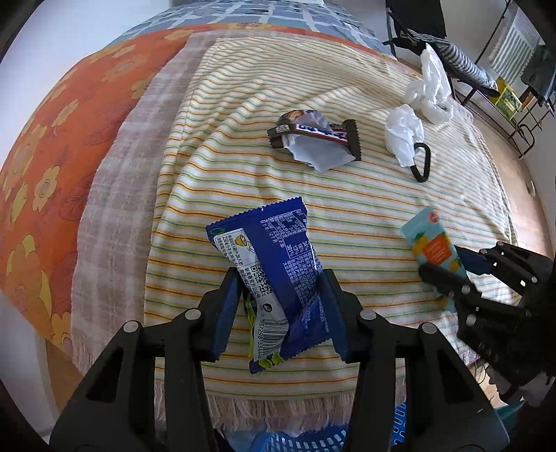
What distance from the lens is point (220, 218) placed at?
0.14 m

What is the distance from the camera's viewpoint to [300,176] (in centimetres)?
16.6

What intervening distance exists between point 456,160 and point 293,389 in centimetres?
34.2

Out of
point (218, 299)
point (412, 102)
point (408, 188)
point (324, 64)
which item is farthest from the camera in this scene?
point (324, 64)

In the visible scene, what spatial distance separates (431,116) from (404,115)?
12.0 cm

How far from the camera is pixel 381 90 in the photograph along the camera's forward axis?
24.6 centimetres

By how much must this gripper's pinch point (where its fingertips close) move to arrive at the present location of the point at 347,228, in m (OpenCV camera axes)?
(0.052, -0.028, 0.025)

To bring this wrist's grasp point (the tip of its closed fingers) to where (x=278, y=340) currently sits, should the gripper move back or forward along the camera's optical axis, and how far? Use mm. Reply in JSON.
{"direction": "back", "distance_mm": 24}

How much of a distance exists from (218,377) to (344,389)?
8.7cm

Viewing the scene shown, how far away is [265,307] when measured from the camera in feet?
0.36

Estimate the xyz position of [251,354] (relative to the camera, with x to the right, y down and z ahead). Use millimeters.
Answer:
(-16, 77, 105)

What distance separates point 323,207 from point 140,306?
15.1 centimetres

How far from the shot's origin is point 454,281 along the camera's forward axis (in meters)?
0.12

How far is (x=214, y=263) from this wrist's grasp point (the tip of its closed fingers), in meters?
0.04

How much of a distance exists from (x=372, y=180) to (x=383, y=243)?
0.06 m

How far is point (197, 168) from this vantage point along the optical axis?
152 mm

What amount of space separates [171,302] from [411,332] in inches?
5.32

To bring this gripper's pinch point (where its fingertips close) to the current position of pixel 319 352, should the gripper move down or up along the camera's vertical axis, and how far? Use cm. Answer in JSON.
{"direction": "down", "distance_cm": 5.3}

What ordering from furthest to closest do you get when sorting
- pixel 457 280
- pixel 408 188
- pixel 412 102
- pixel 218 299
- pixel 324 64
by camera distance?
pixel 324 64 → pixel 412 102 → pixel 408 188 → pixel 457 280 → pixel 218 299

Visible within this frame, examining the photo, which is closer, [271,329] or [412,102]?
[271,329]

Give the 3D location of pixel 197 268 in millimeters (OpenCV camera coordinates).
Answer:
(-53, 32, 130)

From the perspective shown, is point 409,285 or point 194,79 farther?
point 194,79

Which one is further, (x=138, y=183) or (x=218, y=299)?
(x=138, y=183)

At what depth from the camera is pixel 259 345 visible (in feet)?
0.34

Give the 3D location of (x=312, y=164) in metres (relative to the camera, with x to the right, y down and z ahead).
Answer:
(0.026, -0.043, 0.163)

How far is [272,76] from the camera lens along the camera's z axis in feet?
0.70

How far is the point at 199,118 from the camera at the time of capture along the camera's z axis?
175 mm
